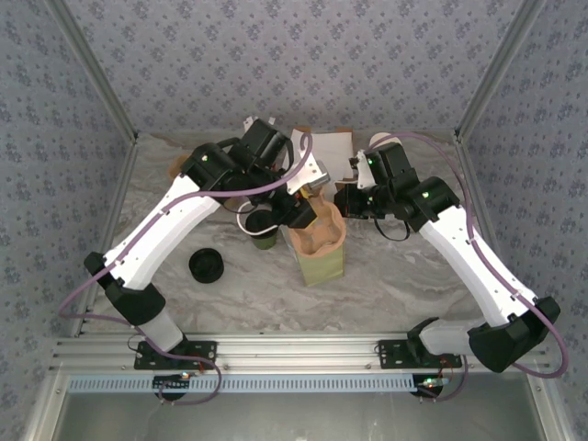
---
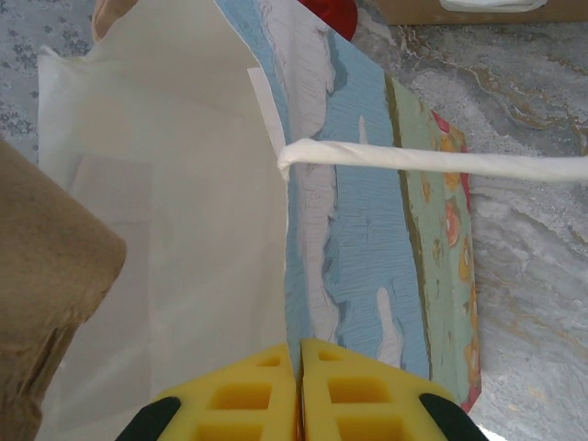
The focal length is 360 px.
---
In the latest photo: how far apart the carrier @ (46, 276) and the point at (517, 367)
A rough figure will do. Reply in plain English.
The 3D distance between the carrier @ (46, 276) and the point at (517, 367) comes to 336 mm.
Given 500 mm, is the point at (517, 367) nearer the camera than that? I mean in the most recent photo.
Yes
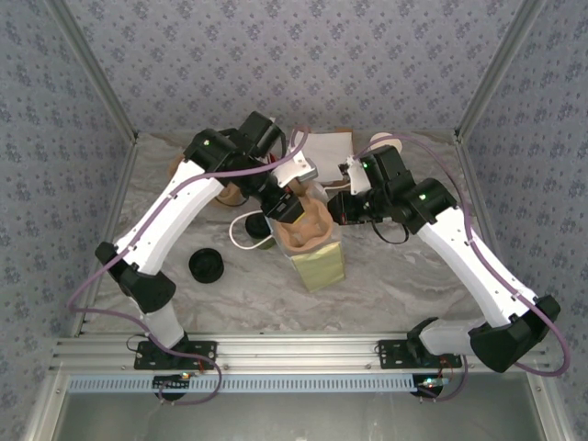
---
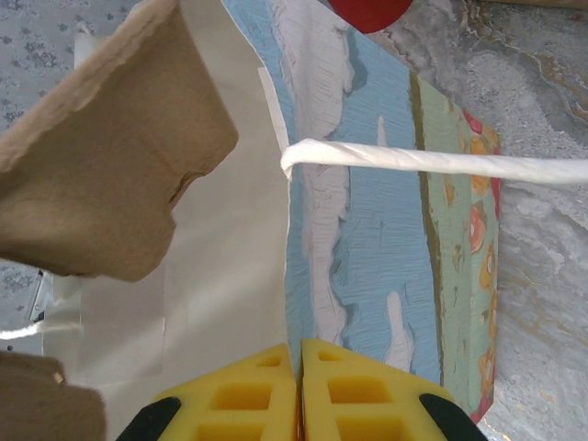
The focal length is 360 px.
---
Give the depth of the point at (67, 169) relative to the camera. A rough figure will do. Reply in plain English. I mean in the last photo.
The distance from the camera to the point at (67, 169) is 74 mm.
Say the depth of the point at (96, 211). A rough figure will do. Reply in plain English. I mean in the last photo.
The distance between the camera and the point at (96, 211) comes out to 85 mm.
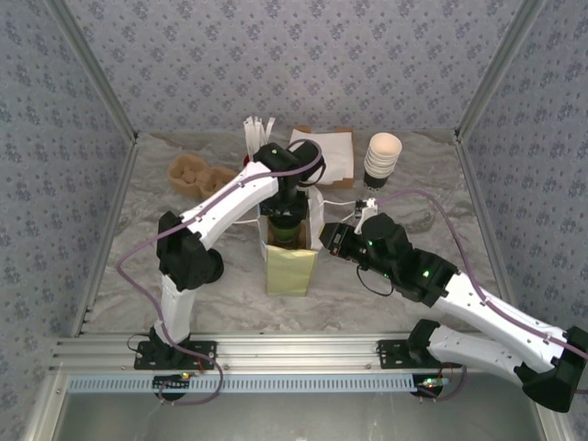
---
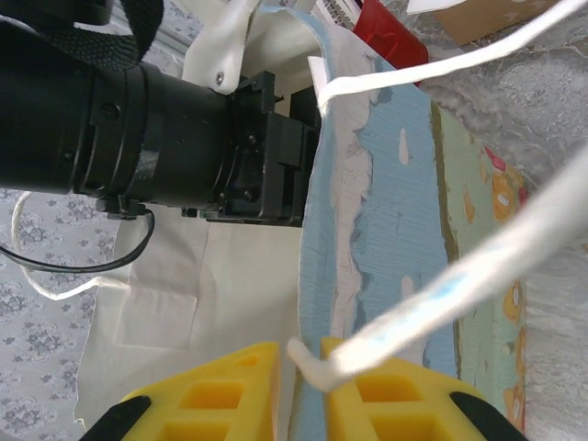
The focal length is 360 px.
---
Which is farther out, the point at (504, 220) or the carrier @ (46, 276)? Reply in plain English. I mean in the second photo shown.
Of the point at (504, 220) and the carrier @ (46, 276), the more distant from the viewpoint is the point at (504, 220).
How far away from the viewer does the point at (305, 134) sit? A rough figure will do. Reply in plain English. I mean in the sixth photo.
The depth of the point at (305, 134) is 150 mm.
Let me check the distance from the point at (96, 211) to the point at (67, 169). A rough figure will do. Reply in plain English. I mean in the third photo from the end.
The segment joining the point at (96, 211) and the point at (67, 169) has a length of 14 mm.
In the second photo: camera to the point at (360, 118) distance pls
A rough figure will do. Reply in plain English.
The depth of the point at (360, 118) is 140 mm.
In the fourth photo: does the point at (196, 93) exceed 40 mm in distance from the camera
Yes
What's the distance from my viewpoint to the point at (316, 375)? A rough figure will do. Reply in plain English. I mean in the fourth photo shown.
In camera coordinates, the point at (316, 375) has a depth of 71 mm.
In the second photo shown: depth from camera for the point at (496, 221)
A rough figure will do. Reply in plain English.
The distance from the camera to the point at (496, 221) is 307 mm.
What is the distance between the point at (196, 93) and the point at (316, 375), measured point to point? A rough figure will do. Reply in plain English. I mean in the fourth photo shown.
A straight line from the point at (196, 93) to the point at (316, 375) would be 80 mm long.
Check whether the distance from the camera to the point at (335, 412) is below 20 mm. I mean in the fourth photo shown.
No
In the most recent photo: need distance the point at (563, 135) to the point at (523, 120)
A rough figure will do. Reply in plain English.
A straight line from the point at (563, 135) to the point at (523, 120) would be 36 mm long.
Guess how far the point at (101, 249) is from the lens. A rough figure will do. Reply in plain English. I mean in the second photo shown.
The camera is separated from the point at (101, 249) by 80 mm.
